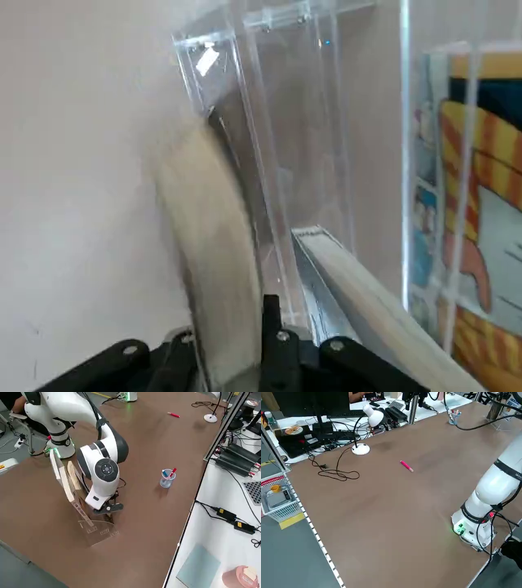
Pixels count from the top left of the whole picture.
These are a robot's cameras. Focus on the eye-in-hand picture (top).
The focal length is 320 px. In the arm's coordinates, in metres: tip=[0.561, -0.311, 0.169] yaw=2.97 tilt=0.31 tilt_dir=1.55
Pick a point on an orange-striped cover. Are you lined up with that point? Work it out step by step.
Orange-striped cover: pixel (482, 204)
Where the gripper would land: (245, 186)
Gap right in the picture ≈ 0.076 m
Gap up in the picture ≈ 0.071 m (measured parallel to the ground, though from here the point appears below the landing spot)
Picture right, in the arm's axes = (cos(yaw), sin(yaw)) = (cos(2.97), sin(2.97)) = (-0.985, 0.171)
Picture up, in the arm's axes = (-sin(yaw), cos(yaw)) = (-0.171, -0.985)
Move = gap right × picture right + gap up × picture up = 0.076 × (-0.985, 0.171) + 0.071 × (-0.171, -0.985) = (-0.087, -0.057) m
New position = tip + move = (0.561, -0.311) + (-0.087, -0.057) = (0.474, -0.368) m
Length of the move = √((-0.087)² + (-0.057)²) = 0.104 m
Lined up (within 0.02 m)? 0.104 ≥ 0.02, so no
